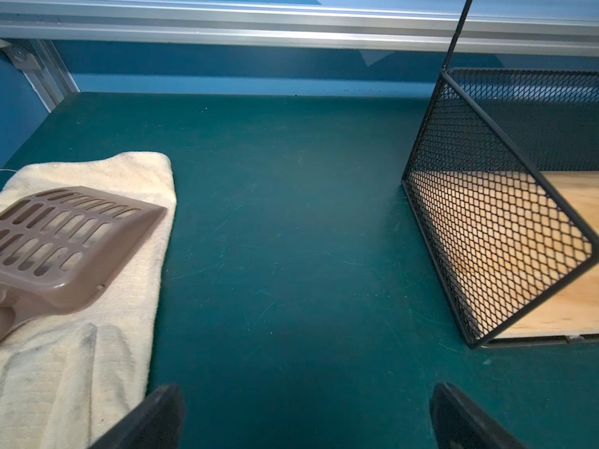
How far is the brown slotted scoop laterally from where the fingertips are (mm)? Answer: Best guess: 159 millimeters to the left.
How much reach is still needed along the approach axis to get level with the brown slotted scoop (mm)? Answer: Something like 72 millimeters.
